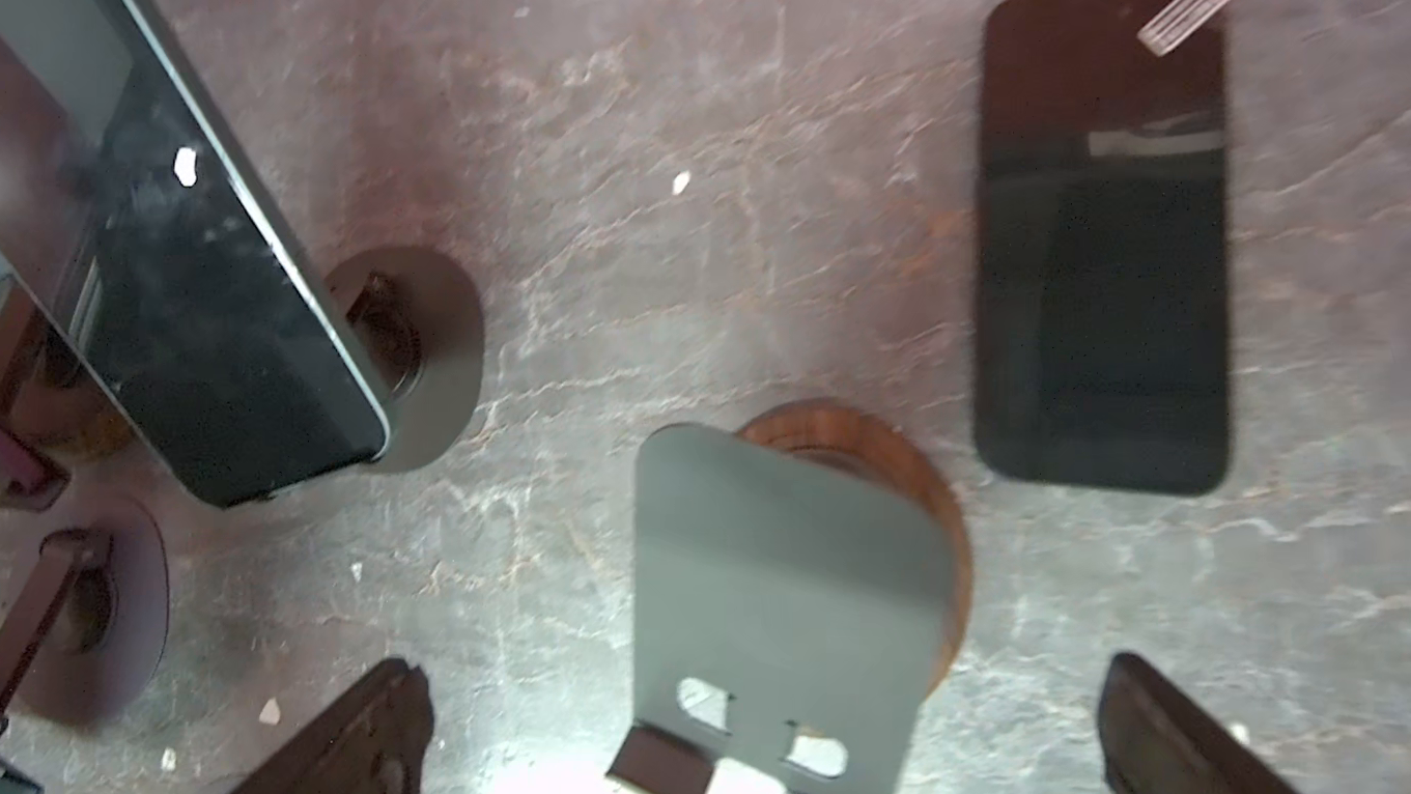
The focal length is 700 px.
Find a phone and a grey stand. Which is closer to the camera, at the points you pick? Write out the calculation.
Phone: at (1102, 284), depth ≈ 21.5 cm
Grey stand: at (797, 573), depth ≈ 14.3 cm
Compare the depths: 14.3 < 21.5
Closer: grey stand
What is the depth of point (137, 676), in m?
0.276
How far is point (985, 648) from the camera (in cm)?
21.4
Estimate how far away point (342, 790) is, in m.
0.082
